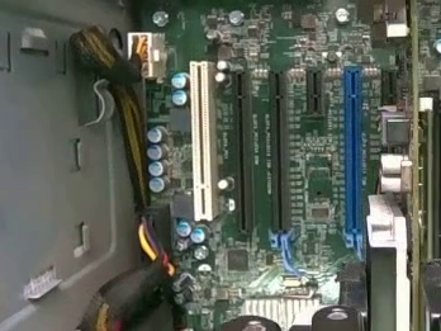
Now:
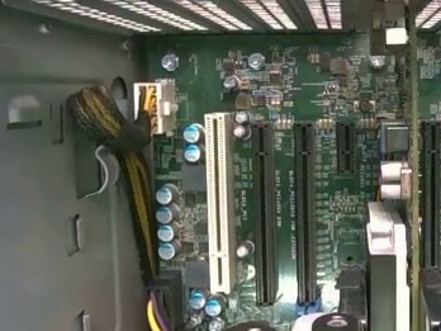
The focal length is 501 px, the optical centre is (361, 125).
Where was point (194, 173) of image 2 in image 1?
[181, 115]
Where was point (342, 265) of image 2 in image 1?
[313, 202]
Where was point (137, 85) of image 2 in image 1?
[131, 34]
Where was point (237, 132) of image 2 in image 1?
[218, 78]
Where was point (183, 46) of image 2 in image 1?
[172, 4]
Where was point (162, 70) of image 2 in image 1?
[154, 25]
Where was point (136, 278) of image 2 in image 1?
[129, 206]
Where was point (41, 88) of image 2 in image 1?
[48, 24]
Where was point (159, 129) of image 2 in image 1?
[149, 73]
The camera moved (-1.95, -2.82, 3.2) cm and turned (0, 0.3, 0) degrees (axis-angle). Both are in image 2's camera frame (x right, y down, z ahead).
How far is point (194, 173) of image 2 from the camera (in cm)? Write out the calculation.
Same point in image 1: (181, 115)
Lens distortion: small
With the camera's turn undone = (181, 115) rotated by (0, -0.3, 0) degrees = (178, 115)
Parallax in y = 115 - 173 = -58 px
Pixels from centre = 115 - 125 = -10 px
Depth = (focal length × move down - pixels from centre × move ahead) / parallax = (501 × (-2.82) - (-10) × 3.2) / (-58) = (-1412.82 - (-32)) / (-58) = -1380.82 / (-58) = 23.8 cm
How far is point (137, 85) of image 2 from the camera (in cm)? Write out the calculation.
Same point in image 1: (131, 34)
Lens distortion: small
With the camera's turn undone = (131, 34) rotated by (0, -0.3, 0) degrees = (128, 34)
Parallax in y = 34 - 85 = -51 px
Pixels from centre = 34 - 125 = -91 px
Depth = (focal length × move down - pixels from centre × move ahead) / parallax = (501 × (-2.82) - (-91) × 3.2) / (-51) = (-1412.82 - (-291.2)) / (-51) = -1121.62 / (-51) = 22.0 cm
